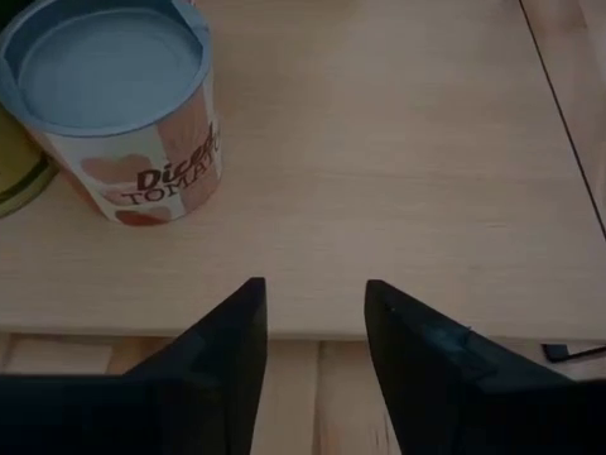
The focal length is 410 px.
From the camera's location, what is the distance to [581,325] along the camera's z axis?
160mm

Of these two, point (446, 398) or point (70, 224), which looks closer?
point (446, 398)

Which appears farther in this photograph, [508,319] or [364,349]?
[364,349]

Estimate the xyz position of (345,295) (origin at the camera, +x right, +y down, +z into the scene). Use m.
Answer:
(0.016, 0.026, 0.157)

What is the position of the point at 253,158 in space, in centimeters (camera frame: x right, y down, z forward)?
(-2.2, -3.1, 18.2)

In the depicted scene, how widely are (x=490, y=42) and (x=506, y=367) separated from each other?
0.715 ft

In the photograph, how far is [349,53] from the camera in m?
0.22

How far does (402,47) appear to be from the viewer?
22.2 cm

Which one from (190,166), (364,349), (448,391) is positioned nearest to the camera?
(448,391)

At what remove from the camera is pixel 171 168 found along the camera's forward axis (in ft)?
0.45

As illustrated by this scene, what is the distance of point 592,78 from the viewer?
0.28 m

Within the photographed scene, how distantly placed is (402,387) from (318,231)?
9.2 centimetres

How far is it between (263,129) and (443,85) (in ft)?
0.32

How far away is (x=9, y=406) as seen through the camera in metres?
0.03

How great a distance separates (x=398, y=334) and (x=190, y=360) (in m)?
0.04

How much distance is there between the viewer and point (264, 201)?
17.3 centimetres

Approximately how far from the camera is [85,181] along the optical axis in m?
0.14
